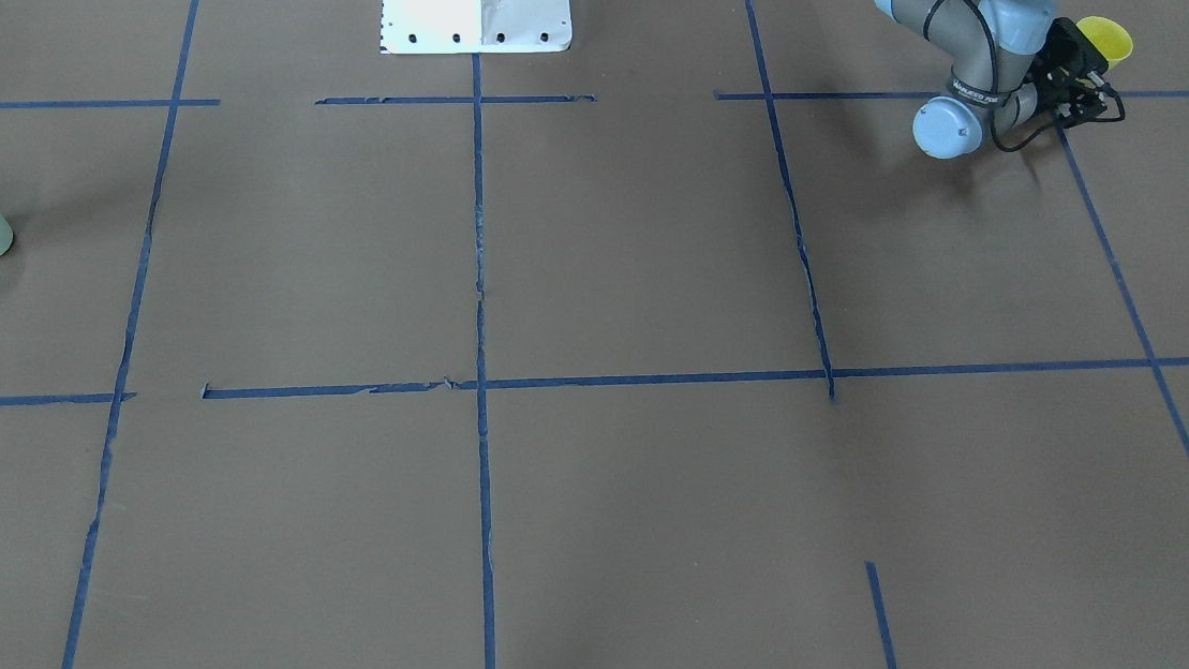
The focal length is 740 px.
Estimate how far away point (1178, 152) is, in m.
1.015
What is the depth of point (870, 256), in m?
0.924
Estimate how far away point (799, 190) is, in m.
0.964
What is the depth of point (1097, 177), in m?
0.997
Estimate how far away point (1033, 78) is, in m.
0.933
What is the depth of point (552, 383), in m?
0.838
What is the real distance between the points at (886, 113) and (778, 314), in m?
0.358
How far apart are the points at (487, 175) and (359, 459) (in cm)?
38.9
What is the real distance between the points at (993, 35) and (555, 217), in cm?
52.4
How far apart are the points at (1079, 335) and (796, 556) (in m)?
0.459
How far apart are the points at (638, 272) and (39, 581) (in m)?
0.710
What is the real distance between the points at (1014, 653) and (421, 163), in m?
0.851
